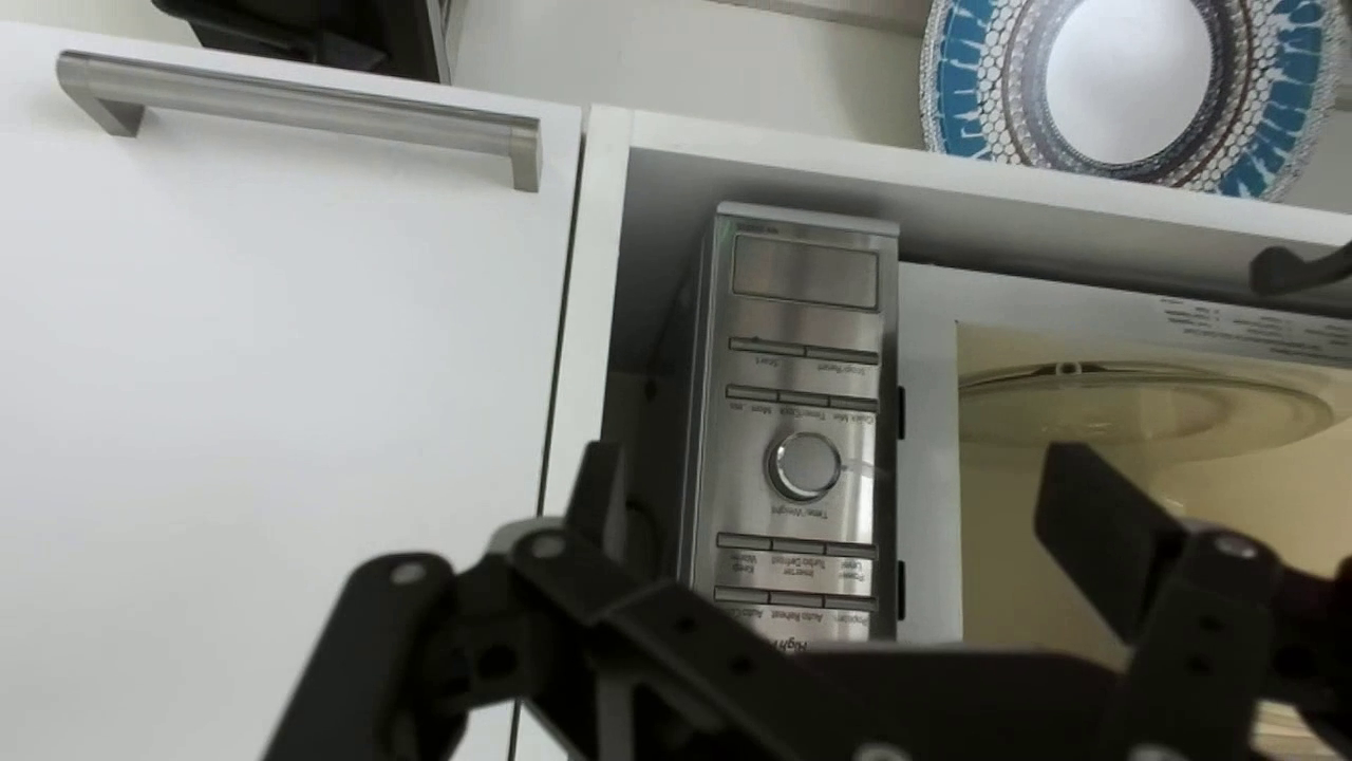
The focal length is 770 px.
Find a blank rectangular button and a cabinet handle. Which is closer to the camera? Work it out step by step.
Blank rectangular button: pixel (819, 352), depth: about 33.7 cm
Cabinet handle: pixel (114, 86), depth: about 28.4 cm
Comparison: 28.4 < 33.7
Answer: cabinet handle
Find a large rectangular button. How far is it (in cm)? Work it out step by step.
Position in the image: (744, 345)
Opposite edges: (728, 343), (804, 351)
Apparent size = sqrt((804 - 728)^2 + (351 - 343)^2) = 76 px
True size: about 3.3 cm
Distance = focal length * true size / apparent size = 770 * 3.3 / 76 = 33.4 cm
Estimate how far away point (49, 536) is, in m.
0.27
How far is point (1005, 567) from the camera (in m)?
0.68
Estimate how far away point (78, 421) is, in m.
0.28
